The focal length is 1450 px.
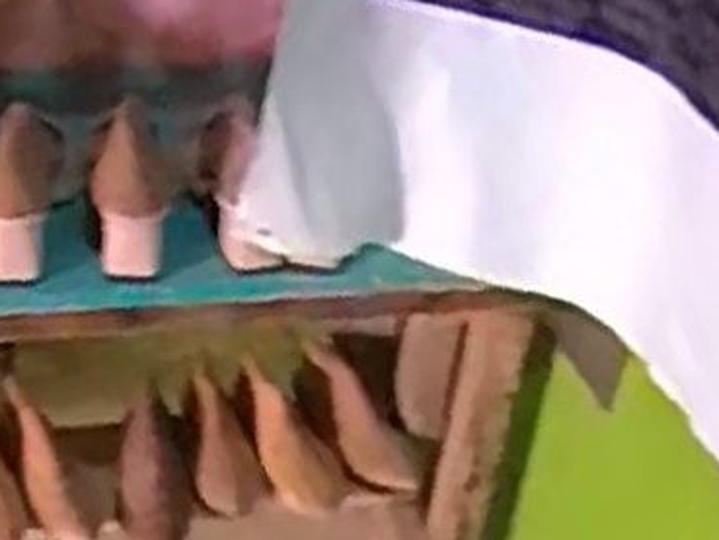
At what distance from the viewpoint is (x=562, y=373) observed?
1.474 metres

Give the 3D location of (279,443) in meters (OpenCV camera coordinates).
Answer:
(-0.090, 0.192, 1.620)

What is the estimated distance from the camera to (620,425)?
1.455 meters

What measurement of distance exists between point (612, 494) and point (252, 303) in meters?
0.477

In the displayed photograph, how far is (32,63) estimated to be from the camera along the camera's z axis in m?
1.584

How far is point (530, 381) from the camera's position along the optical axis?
148.5cm

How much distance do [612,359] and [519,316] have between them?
9.4 centimetres

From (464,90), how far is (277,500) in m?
0.533

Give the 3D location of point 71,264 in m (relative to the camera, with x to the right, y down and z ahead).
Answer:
(-0.250, -0.004, 1.243)

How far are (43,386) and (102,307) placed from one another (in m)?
0.696

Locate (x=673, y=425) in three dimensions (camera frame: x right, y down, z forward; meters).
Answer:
(0.297, 0.149, 1.472)

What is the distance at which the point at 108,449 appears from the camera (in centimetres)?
165.8

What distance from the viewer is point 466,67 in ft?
4.294

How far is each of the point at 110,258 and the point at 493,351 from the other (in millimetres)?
421

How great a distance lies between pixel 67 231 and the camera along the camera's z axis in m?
1.258

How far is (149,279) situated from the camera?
125.5cm

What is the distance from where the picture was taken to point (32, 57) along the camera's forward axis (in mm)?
1557

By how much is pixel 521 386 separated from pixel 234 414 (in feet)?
1.131
